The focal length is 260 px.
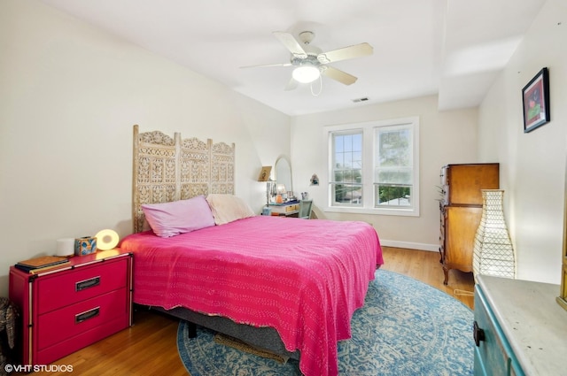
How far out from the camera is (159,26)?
8.00ft

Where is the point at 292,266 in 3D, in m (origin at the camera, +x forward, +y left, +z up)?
(1.65, -0.06, -0.50)

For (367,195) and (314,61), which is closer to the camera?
(314,61)

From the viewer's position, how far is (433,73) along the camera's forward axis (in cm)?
343

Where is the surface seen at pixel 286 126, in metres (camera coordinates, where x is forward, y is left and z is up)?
(5.59, -0.07, 1.32)

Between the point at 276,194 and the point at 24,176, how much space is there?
3.56 m

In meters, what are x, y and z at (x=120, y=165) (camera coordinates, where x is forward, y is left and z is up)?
(2.62, 1.64, 0.22)

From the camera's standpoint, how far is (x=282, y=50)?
9.27ft

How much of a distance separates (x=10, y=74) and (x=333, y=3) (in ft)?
8.21

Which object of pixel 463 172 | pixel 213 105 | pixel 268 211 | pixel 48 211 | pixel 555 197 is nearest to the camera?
pixel 555 197

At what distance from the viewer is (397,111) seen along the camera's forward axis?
183 inches

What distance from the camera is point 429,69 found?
329 centimetres

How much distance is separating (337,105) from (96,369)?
4.79 metres

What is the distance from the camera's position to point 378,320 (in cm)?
232

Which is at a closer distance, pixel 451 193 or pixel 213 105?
pixel 451 193

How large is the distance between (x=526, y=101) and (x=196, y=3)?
271cm

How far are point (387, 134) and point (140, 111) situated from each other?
4.02 meters

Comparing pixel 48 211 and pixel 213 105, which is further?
pixel 213 105

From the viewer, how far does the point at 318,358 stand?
142 centimetres

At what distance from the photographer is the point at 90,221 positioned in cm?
240

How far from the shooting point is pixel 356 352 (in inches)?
74.6

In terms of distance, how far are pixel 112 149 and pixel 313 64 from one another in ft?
6.93

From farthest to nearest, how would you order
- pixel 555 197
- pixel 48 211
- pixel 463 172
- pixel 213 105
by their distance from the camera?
pixel 213 105 > pixel 463 172 > pixel 48 211 > pixel 555 197
